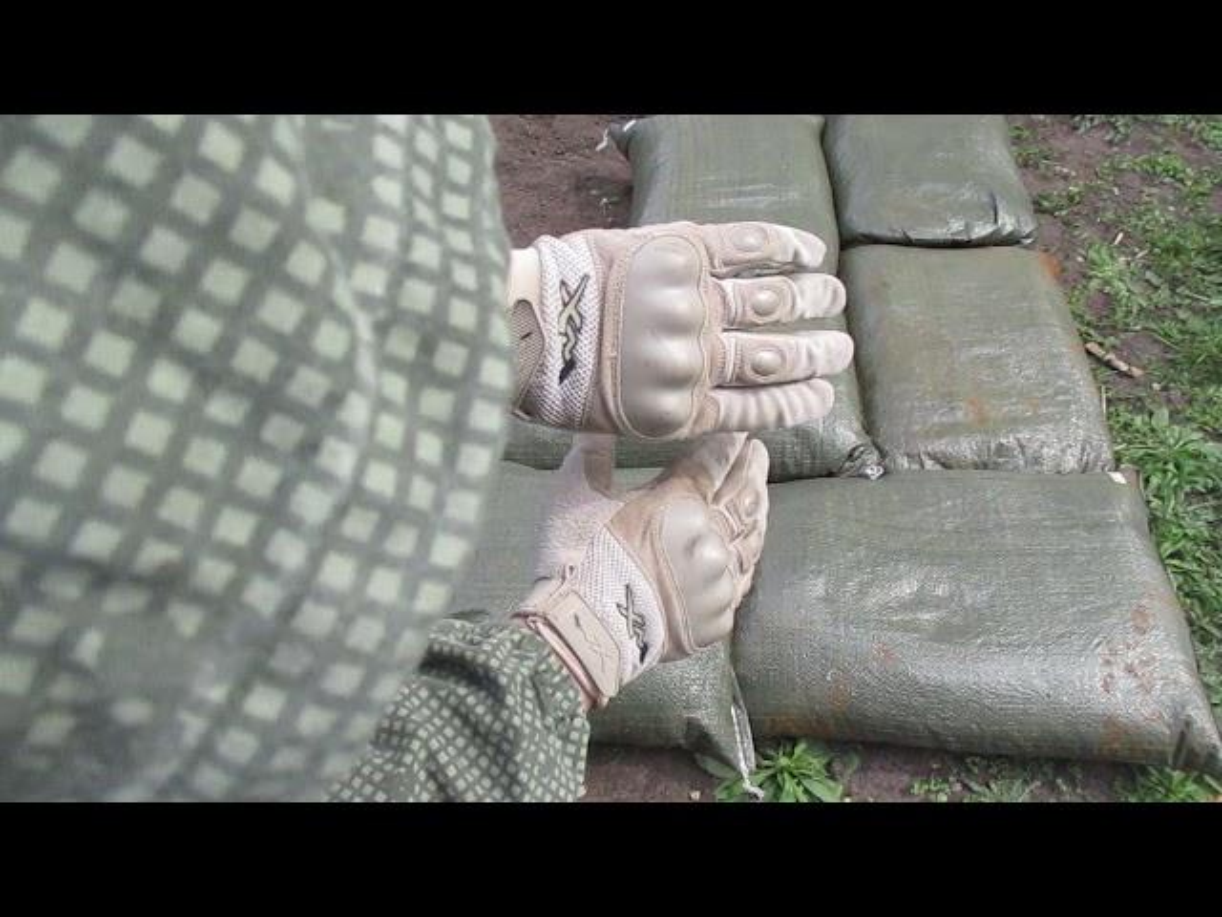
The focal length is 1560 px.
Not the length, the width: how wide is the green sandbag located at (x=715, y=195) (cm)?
35.9 centimeters.
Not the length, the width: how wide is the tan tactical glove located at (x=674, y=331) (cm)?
13.5 centimeters.
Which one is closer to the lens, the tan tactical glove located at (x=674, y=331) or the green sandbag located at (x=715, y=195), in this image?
The tan tactical glove.
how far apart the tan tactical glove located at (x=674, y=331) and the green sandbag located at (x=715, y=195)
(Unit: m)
0.597 meters.
